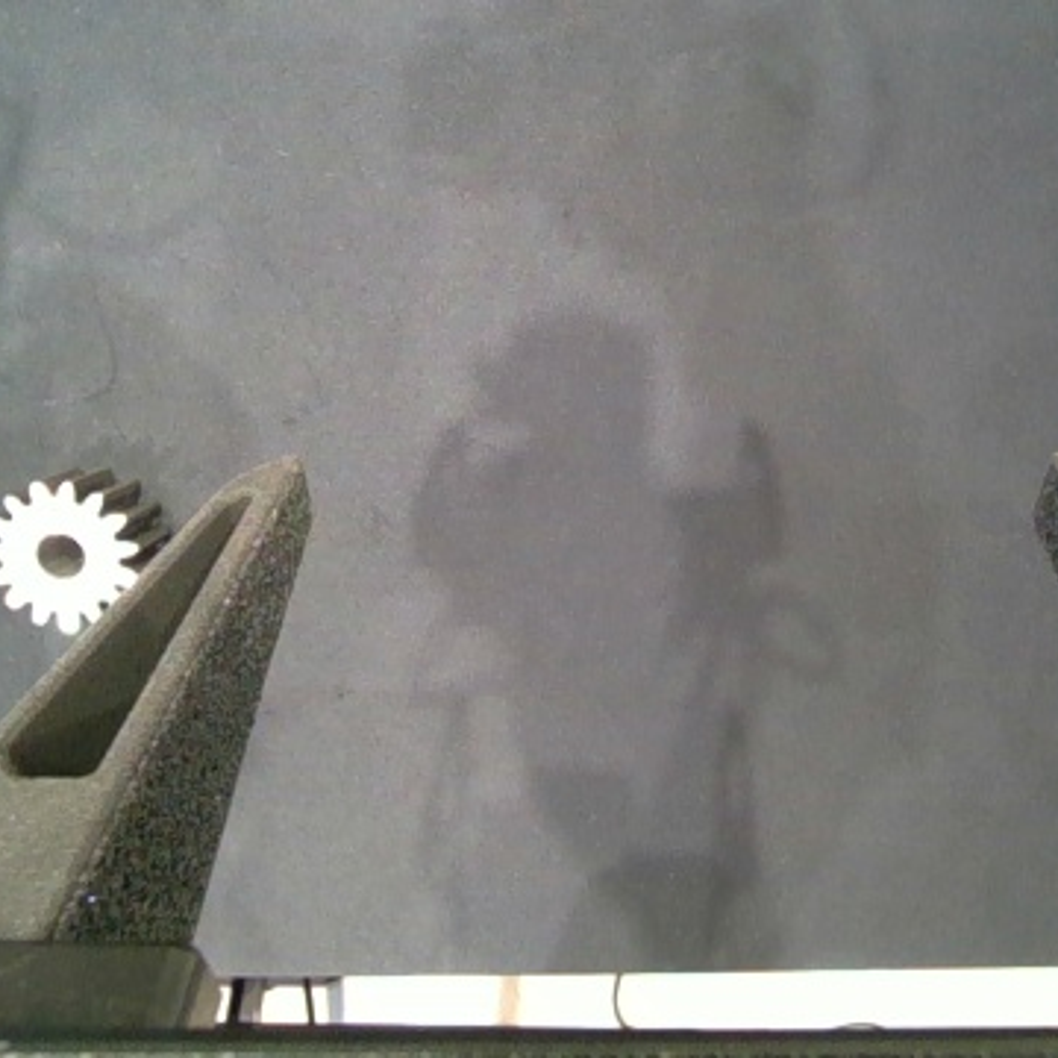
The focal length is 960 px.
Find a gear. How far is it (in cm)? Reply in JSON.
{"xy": [80, 533], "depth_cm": 30.7}
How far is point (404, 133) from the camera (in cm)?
31.5
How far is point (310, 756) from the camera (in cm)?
36.1
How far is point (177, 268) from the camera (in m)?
0.320
